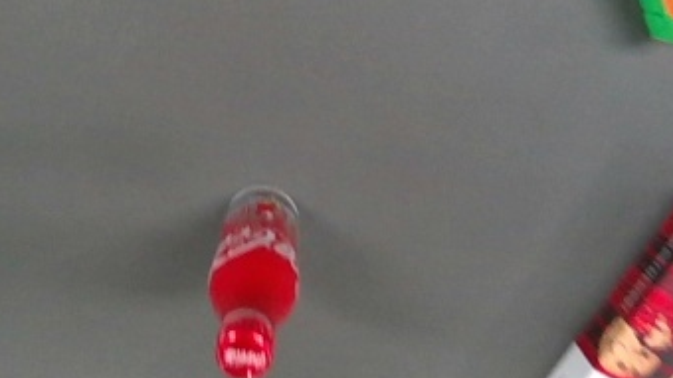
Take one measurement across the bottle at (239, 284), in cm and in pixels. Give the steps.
True size ≈ 5.1 cm
Edges: (208, 284), (297, 284)
Apparent size = 297 − 208 = 89 px
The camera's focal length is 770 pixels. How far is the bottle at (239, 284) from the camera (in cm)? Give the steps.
Distance from the camera = focal length × true size ÷ apparent size = 770 × 5.1 ÷ 89 = 44.1 cm
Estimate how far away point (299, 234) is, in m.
0.548
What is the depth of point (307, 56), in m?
0.514
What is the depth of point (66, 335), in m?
0.572
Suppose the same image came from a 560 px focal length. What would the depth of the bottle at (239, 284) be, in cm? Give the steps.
Distance from the camera = focal length × true size ÷ apparent size = 560 × 5.1 ÷ 89 = 32.1 cm
